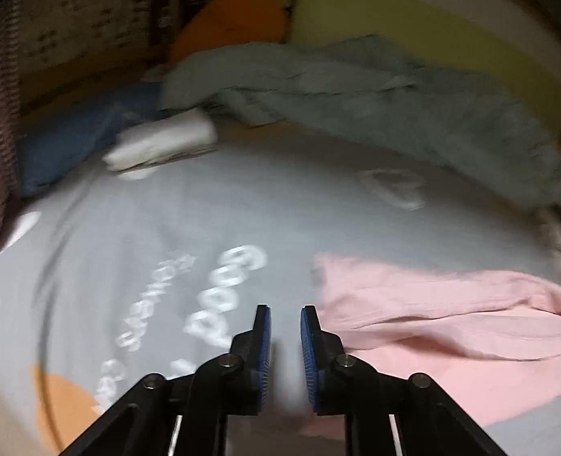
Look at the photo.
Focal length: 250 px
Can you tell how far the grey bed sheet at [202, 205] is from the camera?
27.3 cm.
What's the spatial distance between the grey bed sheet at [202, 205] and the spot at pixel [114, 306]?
14.9 cm.
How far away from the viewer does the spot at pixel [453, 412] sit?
4.3 cm.
